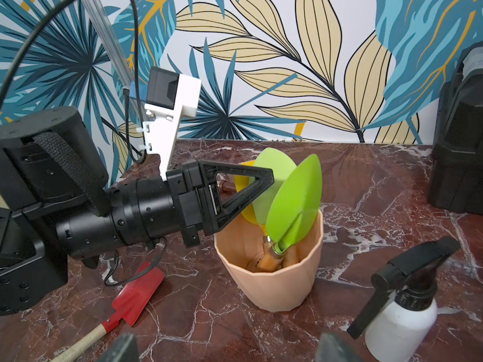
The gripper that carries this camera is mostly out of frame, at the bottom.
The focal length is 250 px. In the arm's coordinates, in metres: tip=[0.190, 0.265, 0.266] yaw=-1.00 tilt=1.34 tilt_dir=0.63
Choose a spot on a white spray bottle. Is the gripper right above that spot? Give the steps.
White spray bottle: at (398, 314)
Where the gripper would land: below the image
Offset right in the image ≈ 0.119 m
Offset up in the image ≈ 0.072 m
Image right, in the arm's axes = (cos(yaw), sin(yaw)) = (cos(-1.00), sin(-1.00)) = (0.540, -0.841)
Image up, in the arm's axes = (-sin(yaw), cos(yaw)) = (0.841, 0.540)
Move = offset right * image right + offset up * image up = 0.119 * (0.540, -0.841) + 0.072 * (0.841, 0.540) = (0.125, -0.061) m
New position = tip + move = (0.190, 0.265) + (0.125, -0.061) = (0.315, 0.204) m
Length of the move = sqrt(0.125^2 + (-0.061)^2) = 0.139 m
Lined up (within 0.02 m)? 0.139 >= 0.02, so no
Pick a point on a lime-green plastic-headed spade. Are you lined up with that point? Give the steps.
Lime-green plastic-headed spade: at (297, 199)
Where the gripper would land: below the image
Offset right in the image ≈ 0.054 m
Offset up in the image ≈ 0.163 m
Image right, in the arm's axes = (cos(yaw), sin(yaw)) = (cos(-1.00), sin(-1.00)) = (0.540, -0.841)
Image up, in the arm's axes = (-sin(yaw), cos(yaw)) = (0.841, 0.540)
Move = offset right * image right + offset up * image up = 0.054 * (0.540, -0.841) + 0.163 * (0.841, 0.540) = (0.166, 0.043) m
New position = tip + move = (0.190, 0.265) + (0.166, 0.043) = (0.356, 0.308) m
Length of the move = sqrt(0.166^2 + 0.043^2) = 0.171 m
Lined up (within 0.02 m)? 0.171 >= 0.02, so no
